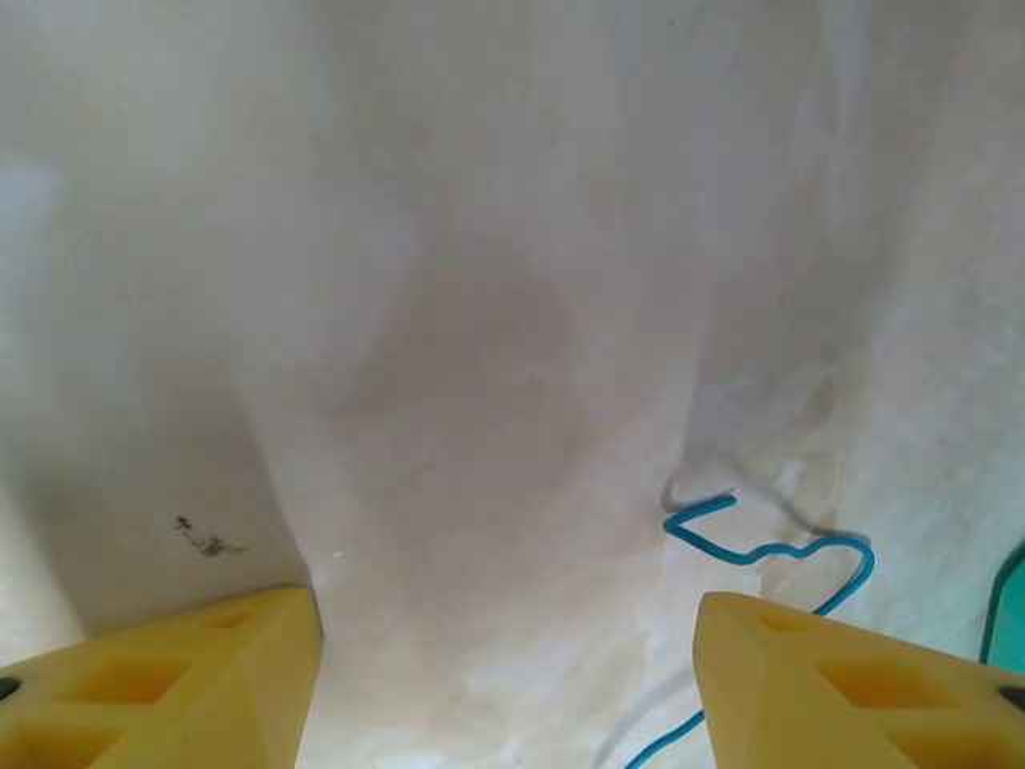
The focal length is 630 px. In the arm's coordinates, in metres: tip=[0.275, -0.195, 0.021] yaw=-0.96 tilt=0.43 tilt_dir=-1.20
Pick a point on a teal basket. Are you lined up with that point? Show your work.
Teal basket: pixel (1004, 617)
Going straight down, the gripper lands at: (484, 578)
Error right in the image ≈ 0.168 m
Error up in the image ≈ -0.082 m
Image right, in the arm's axes = (cos(yaw), sin(yaw)) = (cos(-0.96), sin(-0.96)) = (0.574, -0.819)
Image up, in the arm's axes = (-sin(yaw), cos(yaw)) = (0.819, 0.574)
Move = error right * image right + error up * image up = 0.168 * (0.574, -0.819) + (-0.082) * (0.819, 0.574) = (0.029, -0.185) m
New position = tip + move = (0.275, -0.195) + (0.029, -0.185) = (0.304, -0.380) m
Distance to move = sqrt(0.029^2 + (-0.185)^2) = 0.187 m
Lined up (within 0.02 m)? 0.187 >= 0.02, so no
